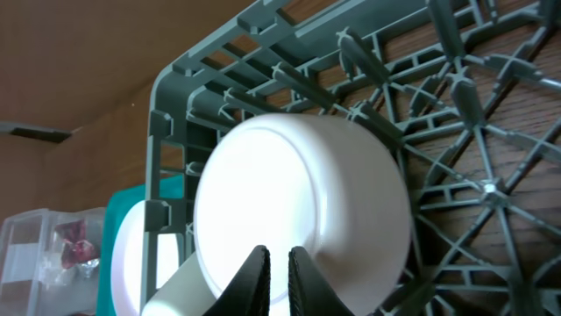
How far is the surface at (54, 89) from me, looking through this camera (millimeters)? The surface at (54, 89) sits about 570 mm away.
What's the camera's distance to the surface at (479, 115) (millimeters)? Somewhere near 173 mm.
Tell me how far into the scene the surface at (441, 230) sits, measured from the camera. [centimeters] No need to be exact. Roughly 19 cm.
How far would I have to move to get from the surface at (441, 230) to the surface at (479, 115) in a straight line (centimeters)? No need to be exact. I get 8 cm.
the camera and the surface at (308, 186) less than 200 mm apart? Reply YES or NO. YES
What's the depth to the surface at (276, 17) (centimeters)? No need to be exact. It's about 23 cm away.
